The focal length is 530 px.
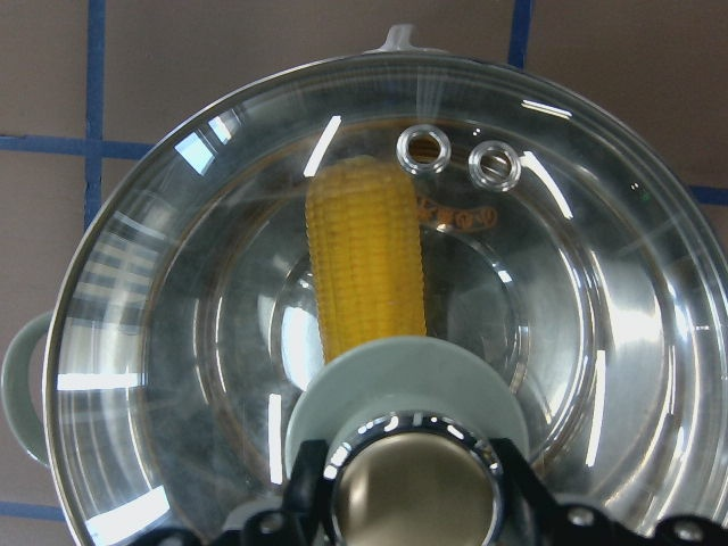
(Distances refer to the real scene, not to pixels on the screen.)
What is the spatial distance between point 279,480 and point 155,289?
10.3cm

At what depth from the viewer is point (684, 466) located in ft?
0.662

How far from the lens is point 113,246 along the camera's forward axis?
0.180 metres

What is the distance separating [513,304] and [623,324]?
55mm

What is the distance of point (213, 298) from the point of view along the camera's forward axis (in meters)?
0.223

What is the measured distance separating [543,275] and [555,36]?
5.57 inches

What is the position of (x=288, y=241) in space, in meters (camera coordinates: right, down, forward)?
(-0.037, -0.013, 0.238)

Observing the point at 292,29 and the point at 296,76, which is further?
the point at 292,29

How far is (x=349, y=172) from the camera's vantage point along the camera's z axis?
8.34 inches

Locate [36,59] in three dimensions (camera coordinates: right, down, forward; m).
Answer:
(-0.194, -0.122, 0.304)

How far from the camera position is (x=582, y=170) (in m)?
0.195

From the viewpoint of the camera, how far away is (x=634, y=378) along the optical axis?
22.1cm

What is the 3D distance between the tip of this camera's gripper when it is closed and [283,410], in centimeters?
10.3

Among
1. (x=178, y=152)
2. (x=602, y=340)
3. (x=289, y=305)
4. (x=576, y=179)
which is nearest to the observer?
(x=178, y=152)

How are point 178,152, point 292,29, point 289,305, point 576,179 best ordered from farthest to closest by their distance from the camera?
point 292,29
point 289,305
point 576,179
point 178,152

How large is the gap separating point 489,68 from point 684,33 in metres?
0.184

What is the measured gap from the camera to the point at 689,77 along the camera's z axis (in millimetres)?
292

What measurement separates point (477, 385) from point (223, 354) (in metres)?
0.131

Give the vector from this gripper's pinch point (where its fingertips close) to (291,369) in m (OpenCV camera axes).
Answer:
(-0.051, -0.009, 0.109)

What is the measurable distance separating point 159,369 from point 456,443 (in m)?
0.133

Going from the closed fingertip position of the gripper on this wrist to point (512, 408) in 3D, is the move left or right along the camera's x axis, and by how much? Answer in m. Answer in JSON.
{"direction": "right", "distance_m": 0.031}

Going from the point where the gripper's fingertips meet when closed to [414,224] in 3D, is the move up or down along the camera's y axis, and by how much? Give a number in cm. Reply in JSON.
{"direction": "up", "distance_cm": 7.9}

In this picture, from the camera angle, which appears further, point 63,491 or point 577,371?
point 577,371

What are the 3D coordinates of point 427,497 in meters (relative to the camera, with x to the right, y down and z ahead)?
(0.014, 0.056, 0.128)

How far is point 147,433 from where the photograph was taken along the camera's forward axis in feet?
0.679

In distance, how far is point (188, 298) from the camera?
8.32 inches
